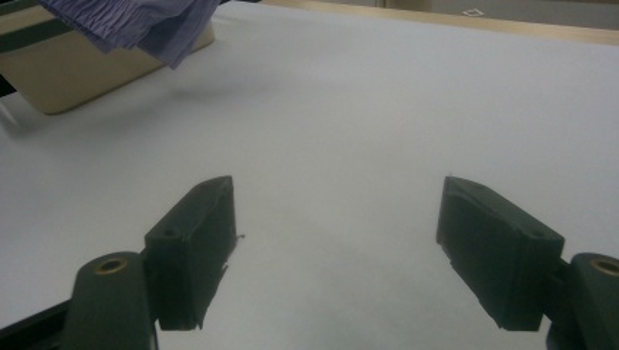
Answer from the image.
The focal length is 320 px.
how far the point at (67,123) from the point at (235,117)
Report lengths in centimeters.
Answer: 19.7 cm
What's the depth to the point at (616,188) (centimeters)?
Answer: That's 19.4 cm.
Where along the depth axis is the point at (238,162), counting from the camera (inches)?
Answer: Close to 10.3 in.
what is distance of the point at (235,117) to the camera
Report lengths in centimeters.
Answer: Close to 31.1 cm.
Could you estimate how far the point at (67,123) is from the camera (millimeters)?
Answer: The depth is 347 mm.
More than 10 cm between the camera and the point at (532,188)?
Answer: yes
